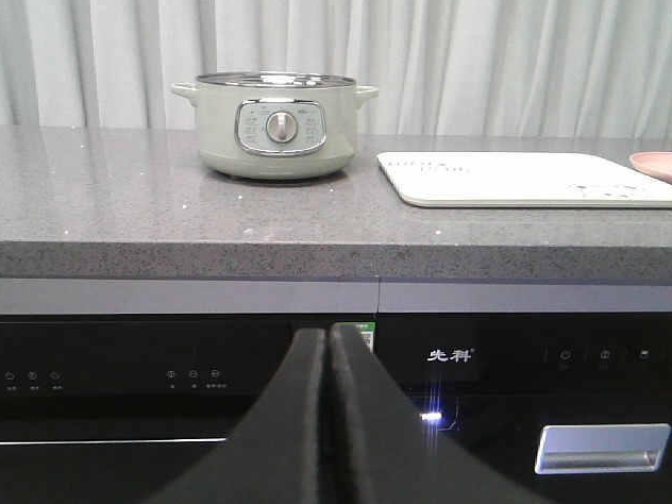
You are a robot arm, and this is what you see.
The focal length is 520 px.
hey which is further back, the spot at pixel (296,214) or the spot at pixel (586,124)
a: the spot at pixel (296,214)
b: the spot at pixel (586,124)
b
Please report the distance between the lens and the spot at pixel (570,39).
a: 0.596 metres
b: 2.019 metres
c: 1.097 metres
c
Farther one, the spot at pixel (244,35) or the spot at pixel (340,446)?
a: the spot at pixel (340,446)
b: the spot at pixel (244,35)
b
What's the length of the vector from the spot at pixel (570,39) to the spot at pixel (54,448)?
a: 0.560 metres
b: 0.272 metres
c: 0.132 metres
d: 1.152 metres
d
